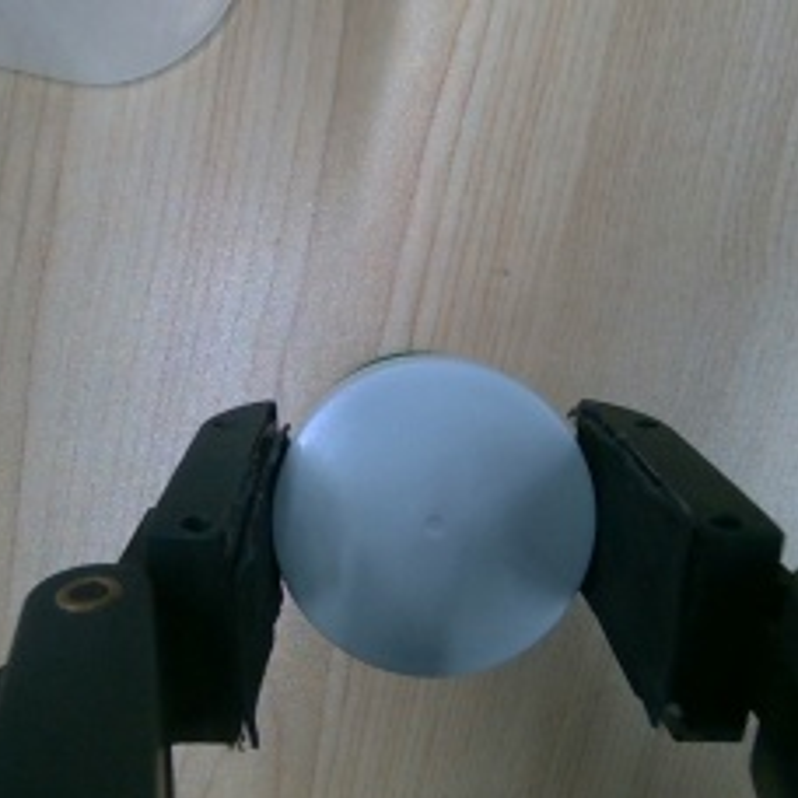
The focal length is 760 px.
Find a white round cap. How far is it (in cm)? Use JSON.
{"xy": [435, 512], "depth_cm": 9.0}
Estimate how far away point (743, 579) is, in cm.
7.2
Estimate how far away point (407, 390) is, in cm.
9.0
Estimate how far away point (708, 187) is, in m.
0.14
